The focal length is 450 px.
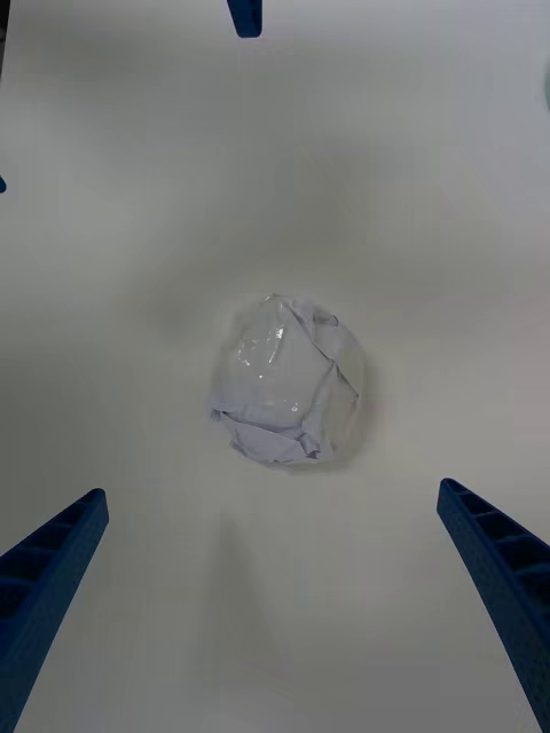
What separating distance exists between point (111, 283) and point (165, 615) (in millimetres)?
191

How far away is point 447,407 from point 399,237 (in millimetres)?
109

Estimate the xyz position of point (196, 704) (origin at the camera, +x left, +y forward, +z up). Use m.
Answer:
(0.034, 0.206, -0.156)

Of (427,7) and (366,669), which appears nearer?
(366,669)

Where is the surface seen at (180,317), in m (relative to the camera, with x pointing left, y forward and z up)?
(0.054, 0.270, 0.031)

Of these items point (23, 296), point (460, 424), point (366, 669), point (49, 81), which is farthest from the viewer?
point (49, 81)

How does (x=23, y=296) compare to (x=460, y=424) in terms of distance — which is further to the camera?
(x=23, y=296)

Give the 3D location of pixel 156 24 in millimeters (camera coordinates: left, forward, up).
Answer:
(91, 355, 276)

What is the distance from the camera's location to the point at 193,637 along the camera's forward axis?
216 mm

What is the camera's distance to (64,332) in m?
0.27

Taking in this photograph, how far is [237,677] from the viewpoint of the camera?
0.686 ft

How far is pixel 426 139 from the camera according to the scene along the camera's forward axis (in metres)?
0.30

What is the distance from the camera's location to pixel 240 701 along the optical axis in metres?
0.21

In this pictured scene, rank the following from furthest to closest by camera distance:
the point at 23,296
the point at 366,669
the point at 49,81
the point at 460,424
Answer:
the point at 49,81
the point at 23,296
the point at 460,424
the point at 366,669

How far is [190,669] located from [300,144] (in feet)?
1.04

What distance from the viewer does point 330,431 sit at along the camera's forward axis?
0.639 feet

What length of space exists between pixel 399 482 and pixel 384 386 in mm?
52

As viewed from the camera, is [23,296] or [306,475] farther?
[23,296]

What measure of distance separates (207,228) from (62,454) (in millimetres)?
162

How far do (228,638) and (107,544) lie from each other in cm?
7.7

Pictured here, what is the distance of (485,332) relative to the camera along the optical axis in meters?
0.26

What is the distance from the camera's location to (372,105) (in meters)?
0.31

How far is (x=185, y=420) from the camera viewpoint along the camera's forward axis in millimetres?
250
